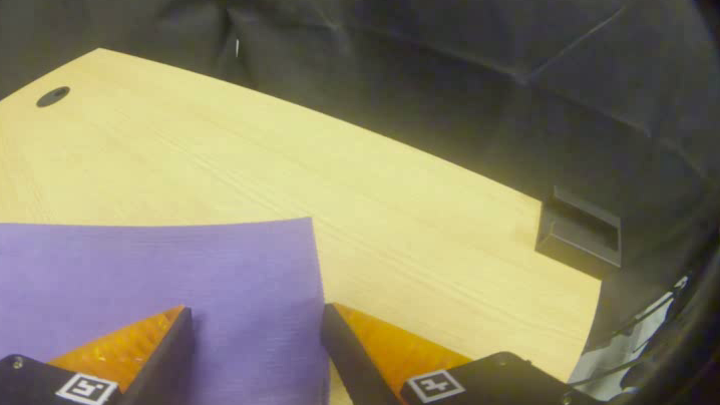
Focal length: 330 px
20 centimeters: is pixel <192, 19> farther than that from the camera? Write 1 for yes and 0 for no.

1

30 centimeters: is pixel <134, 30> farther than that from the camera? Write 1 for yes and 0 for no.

1

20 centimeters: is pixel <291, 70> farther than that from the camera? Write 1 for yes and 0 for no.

1

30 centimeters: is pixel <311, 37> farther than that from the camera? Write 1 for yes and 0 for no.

1

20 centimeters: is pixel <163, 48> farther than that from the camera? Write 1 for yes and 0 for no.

1

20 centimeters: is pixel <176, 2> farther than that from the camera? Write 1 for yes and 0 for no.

1

